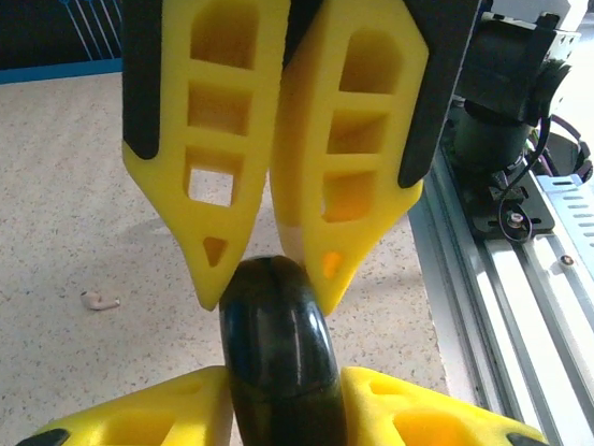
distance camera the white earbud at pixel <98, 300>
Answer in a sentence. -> The camera sees the white earbud at pixel <98, 300> at a depth of 358 mm.
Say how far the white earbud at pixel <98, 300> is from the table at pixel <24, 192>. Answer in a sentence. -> Taking depth into account, the white earbud at pixel <98, 300> and the table at pixel <24, 192> are 202 mm apart.
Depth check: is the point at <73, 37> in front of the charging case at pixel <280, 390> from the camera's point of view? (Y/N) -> N
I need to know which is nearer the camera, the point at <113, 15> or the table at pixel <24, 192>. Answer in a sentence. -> When the point at <113, 15> and the table at pixel <24, 192> are compared by distance to the camera, the closer is the table at pixel <24, 192>.
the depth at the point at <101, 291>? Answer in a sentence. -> The picture puts the point at <101, 291> at a depth of 368 mm.
